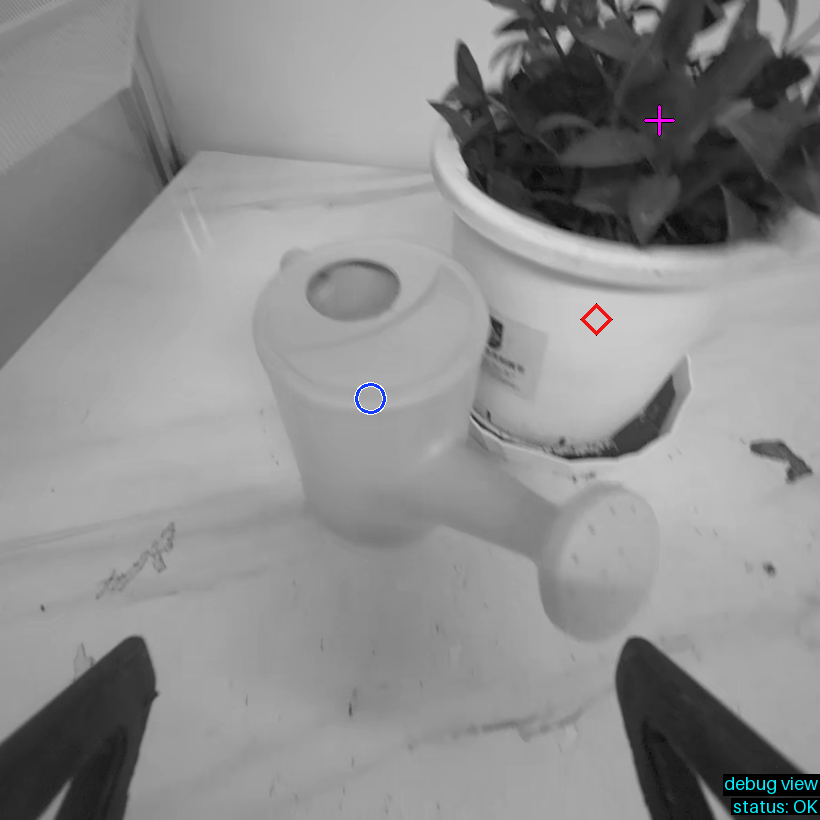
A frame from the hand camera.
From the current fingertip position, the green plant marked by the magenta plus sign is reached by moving 8cm to the right, 10cm up and 10cm forward.
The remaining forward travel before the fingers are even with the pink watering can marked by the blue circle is 8cm.
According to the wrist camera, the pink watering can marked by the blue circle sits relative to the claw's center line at 2cm up.
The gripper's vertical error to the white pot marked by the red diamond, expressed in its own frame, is 3cm up.
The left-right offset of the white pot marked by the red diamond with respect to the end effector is 9cm to the right.
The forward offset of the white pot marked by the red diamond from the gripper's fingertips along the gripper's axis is 13cm.
